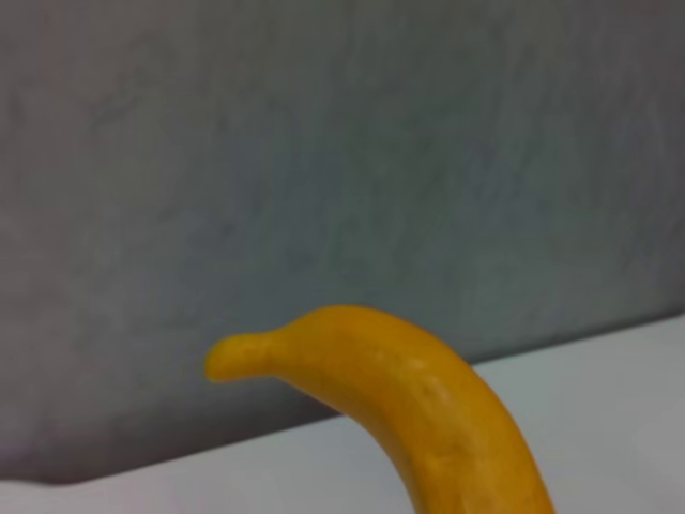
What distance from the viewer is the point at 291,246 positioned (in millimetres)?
526

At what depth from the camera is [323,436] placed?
0.525 meters

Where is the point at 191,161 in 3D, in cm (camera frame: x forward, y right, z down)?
(45.8, -10.1, -6.9)

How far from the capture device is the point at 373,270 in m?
0.575

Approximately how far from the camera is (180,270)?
0.489 m

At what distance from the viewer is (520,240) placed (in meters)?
0.638

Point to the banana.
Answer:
(429,417)

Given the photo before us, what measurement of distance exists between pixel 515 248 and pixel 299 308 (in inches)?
9.09

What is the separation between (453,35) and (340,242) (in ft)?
0.606

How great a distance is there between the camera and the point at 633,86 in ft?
1.994

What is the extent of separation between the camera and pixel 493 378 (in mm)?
615

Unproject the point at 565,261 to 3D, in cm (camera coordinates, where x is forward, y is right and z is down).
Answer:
(68.1, 23.9, 0.2)

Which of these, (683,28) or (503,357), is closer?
(683,28)

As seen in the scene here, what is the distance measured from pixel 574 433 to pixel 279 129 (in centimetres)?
34.7

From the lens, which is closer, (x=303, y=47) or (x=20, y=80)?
(x=20, y=80)

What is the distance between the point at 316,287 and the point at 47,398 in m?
0.221

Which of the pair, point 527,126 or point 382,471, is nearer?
point 382,471

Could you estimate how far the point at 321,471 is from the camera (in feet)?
1.603
